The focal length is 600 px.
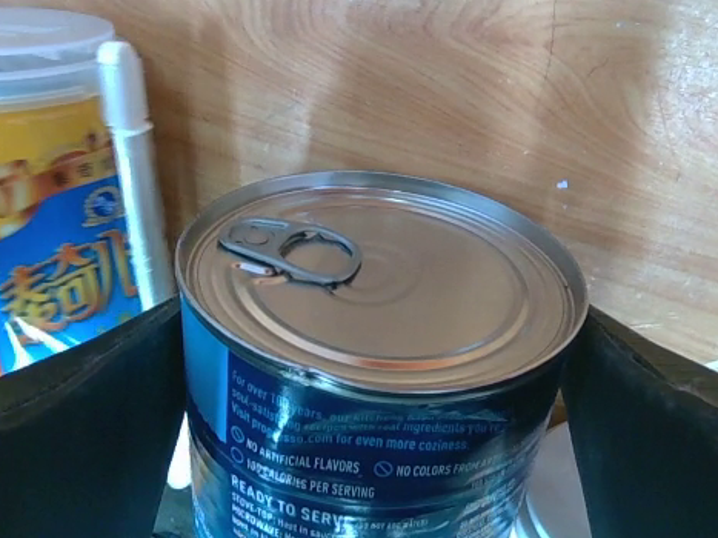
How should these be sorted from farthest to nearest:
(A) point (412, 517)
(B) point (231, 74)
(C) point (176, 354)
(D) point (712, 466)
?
1. (B) point (231, 74)
2. (C) point (176, 354)
3. (A) point (412, 517)
4. (D) point (712, 466)

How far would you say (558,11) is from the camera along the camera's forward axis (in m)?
0.133

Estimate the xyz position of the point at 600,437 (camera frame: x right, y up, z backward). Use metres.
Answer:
(0.047, -0.033, -0.114)

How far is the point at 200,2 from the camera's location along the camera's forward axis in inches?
6.15

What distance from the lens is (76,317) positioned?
149mm

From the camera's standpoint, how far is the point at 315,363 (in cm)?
10.1

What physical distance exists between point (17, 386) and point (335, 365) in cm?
4.8

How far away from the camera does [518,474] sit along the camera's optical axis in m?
0.123

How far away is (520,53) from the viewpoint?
0.140m

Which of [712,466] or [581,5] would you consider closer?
[712,466]

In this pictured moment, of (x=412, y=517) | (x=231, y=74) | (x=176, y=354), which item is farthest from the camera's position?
(x=231, y=74)

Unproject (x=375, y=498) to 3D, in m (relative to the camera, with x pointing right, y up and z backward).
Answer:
(0.003, -0.040, -0.108)

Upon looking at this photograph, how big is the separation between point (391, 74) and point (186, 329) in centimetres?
8.2

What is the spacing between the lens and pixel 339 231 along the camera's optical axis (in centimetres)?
13.5

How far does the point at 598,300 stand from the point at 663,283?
0.018 m

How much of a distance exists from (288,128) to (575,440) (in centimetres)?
10.9

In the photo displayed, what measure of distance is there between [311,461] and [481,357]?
35mm

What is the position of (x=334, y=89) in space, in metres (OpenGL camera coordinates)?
(-0.006, 0.048, -0.158)

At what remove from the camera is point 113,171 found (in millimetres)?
141

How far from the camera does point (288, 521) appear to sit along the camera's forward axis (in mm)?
114

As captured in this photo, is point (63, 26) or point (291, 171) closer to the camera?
point (63, 26)

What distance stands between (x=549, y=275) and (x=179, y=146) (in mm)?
113
